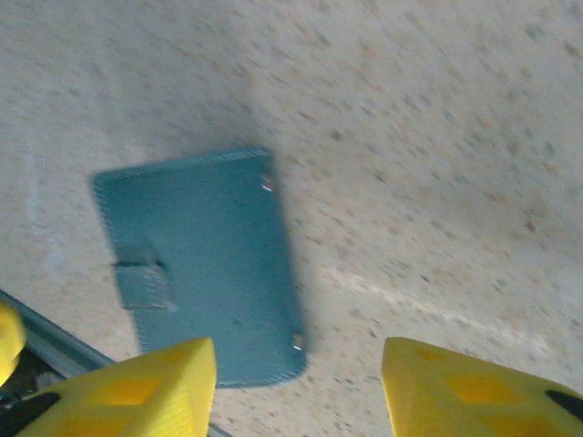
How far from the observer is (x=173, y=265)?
0.15m

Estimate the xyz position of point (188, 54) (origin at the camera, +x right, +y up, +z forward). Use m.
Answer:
(-0.051, 0.081, 0.172)

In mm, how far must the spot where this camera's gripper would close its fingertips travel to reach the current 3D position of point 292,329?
67

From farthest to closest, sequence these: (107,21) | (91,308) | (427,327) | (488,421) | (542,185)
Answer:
(91,308), (107,21), (427,327), (542,185), (488,421)

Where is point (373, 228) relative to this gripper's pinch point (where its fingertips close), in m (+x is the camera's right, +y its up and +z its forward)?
(0.032, 0.032, 0.054)

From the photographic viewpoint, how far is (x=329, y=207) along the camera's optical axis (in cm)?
15.4

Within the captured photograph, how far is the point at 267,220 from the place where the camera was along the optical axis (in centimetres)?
15.0

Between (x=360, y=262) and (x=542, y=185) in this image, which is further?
(x=360, y=262)

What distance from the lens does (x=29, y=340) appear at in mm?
336

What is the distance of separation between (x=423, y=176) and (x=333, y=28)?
0.07 metres

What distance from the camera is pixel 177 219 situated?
147 millimetres

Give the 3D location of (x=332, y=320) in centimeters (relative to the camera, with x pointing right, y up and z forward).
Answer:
(1.8, -4.6, 16.6)

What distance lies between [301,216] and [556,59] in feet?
0.34

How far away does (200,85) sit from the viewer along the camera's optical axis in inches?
6.78

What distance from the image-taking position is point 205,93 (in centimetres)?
17.2

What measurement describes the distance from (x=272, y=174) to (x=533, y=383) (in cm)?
12.4

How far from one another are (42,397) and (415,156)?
0.415 ft

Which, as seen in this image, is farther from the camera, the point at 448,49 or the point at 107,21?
the point at 107,21

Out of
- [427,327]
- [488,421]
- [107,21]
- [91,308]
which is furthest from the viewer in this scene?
[91,308]

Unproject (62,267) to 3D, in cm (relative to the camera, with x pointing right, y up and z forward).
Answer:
(-18.0, -3.5, 27.7)

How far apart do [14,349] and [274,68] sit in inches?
5.27

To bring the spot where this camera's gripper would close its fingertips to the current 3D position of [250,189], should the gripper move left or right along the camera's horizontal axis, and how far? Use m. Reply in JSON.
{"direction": "left", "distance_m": 0.018}

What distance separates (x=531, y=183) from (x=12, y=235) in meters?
0.37

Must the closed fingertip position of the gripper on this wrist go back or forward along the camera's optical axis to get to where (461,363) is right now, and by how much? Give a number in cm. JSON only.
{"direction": "back", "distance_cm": 2.0}

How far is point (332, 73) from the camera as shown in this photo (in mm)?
140

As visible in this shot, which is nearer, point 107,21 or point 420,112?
point 420,112

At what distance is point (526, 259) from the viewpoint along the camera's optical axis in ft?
0.40
